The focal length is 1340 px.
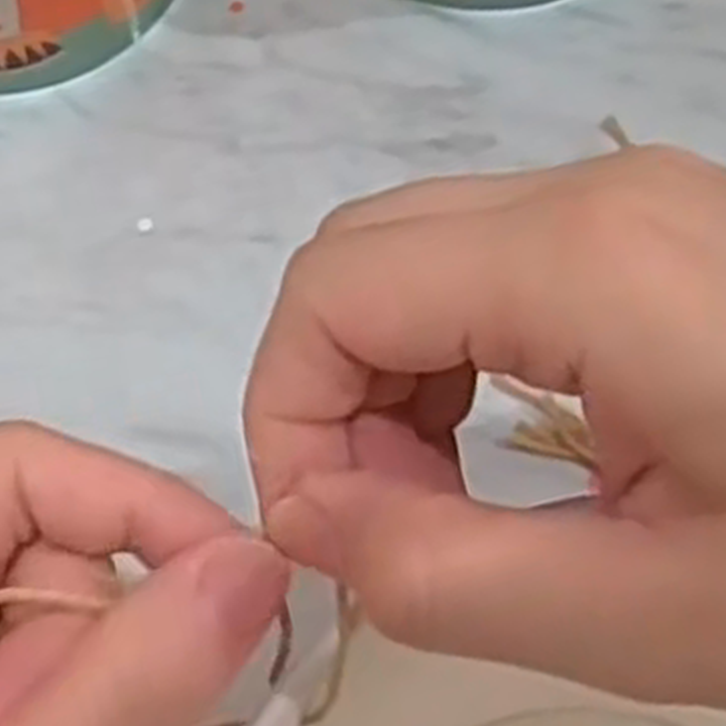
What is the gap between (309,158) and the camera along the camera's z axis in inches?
16.45

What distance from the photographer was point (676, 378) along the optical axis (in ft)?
0.57

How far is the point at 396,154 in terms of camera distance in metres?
0.42

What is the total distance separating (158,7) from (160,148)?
56 mm

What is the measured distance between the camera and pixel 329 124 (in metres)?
0.42

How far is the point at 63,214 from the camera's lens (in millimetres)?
409

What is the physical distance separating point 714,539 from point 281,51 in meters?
0.29

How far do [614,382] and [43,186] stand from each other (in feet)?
0.90

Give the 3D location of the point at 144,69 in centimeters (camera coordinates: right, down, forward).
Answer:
(-7.2, -9.6, 43.1)

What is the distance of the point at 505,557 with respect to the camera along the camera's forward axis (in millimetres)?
185

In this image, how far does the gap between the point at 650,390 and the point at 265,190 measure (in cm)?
25.4

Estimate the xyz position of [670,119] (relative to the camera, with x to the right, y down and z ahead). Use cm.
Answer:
(9.6, -7.6, 42.0)

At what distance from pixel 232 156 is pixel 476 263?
0.816ft

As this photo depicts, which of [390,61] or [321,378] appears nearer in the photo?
[321,378]

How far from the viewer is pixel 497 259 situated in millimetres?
181

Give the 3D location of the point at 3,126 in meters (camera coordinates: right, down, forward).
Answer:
(-0.116, -0.076, 0.419)

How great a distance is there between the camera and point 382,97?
0.42 metres

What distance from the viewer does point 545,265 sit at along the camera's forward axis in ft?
0.58

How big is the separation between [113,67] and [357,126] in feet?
0.28
